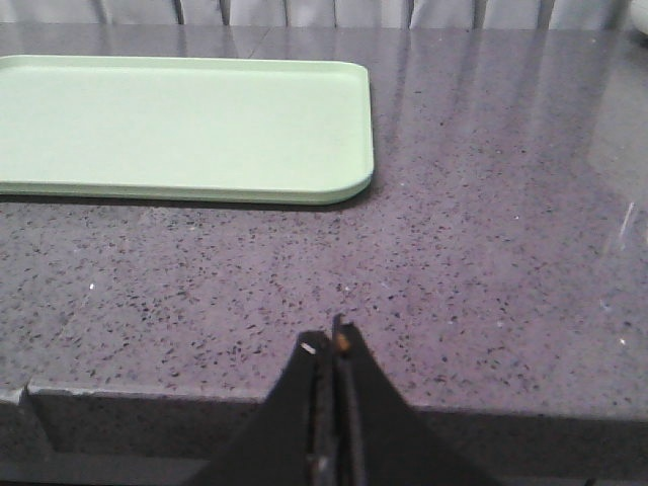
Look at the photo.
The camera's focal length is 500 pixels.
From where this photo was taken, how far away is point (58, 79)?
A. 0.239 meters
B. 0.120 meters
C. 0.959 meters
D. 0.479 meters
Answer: D
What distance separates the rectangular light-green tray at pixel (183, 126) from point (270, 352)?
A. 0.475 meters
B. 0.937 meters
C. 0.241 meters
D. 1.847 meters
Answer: C
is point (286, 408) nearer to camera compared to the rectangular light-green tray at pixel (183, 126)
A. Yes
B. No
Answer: A
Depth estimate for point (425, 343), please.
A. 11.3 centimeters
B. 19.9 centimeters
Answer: B
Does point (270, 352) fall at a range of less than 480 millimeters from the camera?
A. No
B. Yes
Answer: B
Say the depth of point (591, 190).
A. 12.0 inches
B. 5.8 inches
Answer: A
